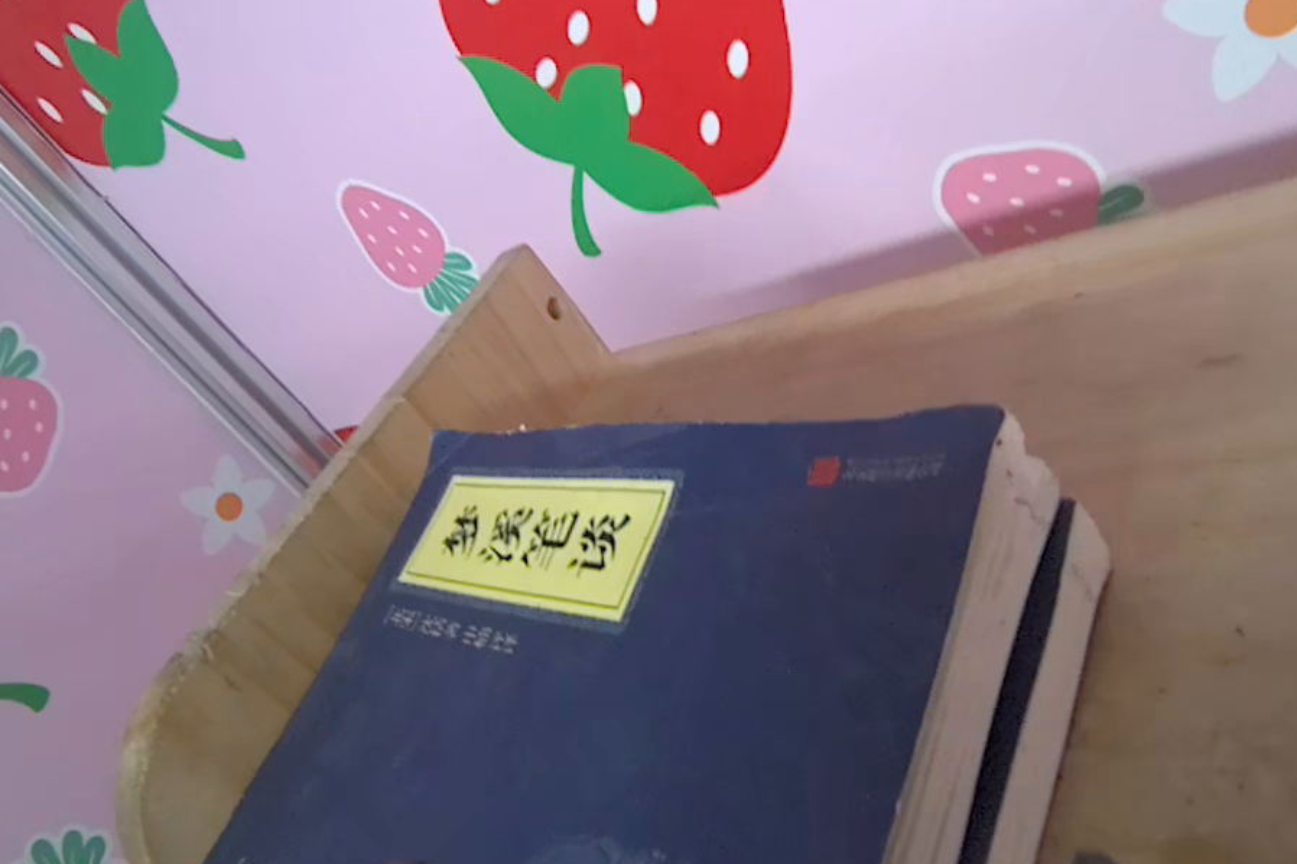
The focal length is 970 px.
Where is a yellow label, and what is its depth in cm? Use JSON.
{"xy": [546, 543], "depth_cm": 22.1}
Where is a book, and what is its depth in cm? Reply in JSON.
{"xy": [652, 700], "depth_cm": 17.5}
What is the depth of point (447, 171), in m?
0.514
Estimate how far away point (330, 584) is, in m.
0.268
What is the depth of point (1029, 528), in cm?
16.4
